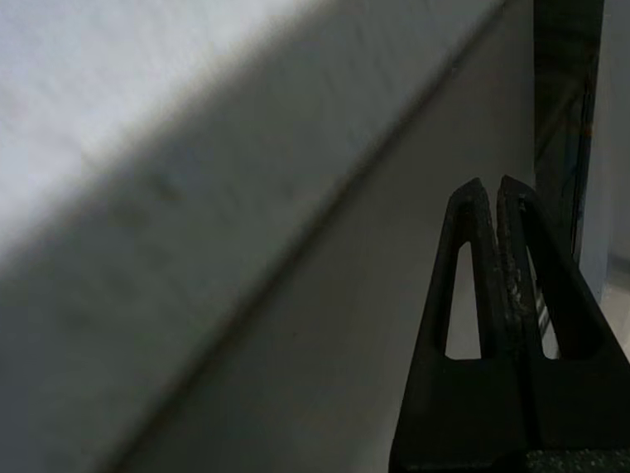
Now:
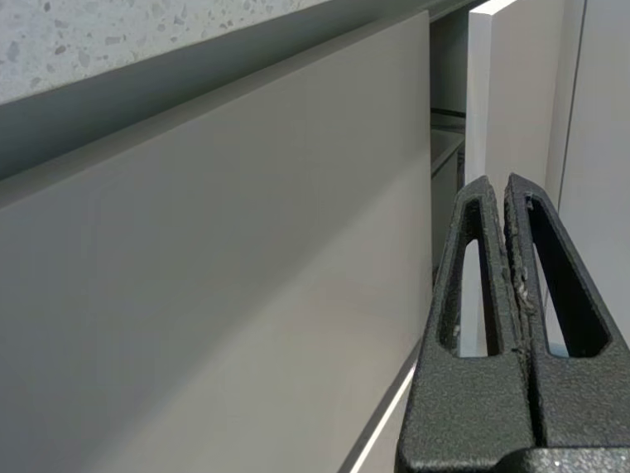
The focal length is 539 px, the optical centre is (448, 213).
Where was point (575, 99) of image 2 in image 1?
out of view
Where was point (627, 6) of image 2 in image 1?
out of view
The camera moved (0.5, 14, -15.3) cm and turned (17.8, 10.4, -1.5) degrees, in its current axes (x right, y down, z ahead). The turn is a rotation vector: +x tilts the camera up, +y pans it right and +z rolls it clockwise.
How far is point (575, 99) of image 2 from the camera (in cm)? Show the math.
In image 1: out of view, so can't triangulate
Estimated depth ≈ 79.7 cm
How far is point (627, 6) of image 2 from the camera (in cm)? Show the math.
In image 1: out of view, so can't triangulate
Estimated depth ≈ 69.5 cm
